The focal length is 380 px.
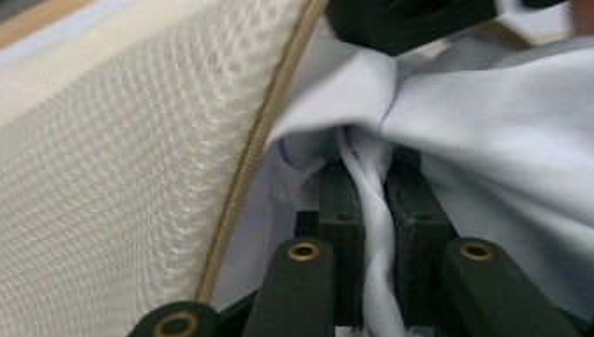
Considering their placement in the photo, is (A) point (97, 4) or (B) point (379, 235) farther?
(A) point (97, 4)

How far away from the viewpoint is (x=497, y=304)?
0.054m

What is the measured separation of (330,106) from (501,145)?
38 millimetres

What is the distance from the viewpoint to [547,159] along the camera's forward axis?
78 mm

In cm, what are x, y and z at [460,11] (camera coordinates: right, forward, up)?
(4.6, 10.4, 4.4)

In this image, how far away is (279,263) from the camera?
6.7 cm

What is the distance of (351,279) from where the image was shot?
0.076 m

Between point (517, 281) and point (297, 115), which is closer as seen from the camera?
point (517, 281)

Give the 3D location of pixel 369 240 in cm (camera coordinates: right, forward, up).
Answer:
(1.6, 8.1, -1.6)

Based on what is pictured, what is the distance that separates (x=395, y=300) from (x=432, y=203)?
0.071 feet

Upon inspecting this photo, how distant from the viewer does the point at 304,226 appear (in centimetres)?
8.7

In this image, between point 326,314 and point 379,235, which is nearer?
point 326,314

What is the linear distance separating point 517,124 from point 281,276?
6.0 centimetres

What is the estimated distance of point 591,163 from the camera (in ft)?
0.256

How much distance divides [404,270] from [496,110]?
41 millimetres

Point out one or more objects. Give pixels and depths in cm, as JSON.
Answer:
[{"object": "white shirt", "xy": [517, 143], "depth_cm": 7.9}]

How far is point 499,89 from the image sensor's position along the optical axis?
8.2cm

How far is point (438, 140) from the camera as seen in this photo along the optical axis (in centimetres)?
8.4
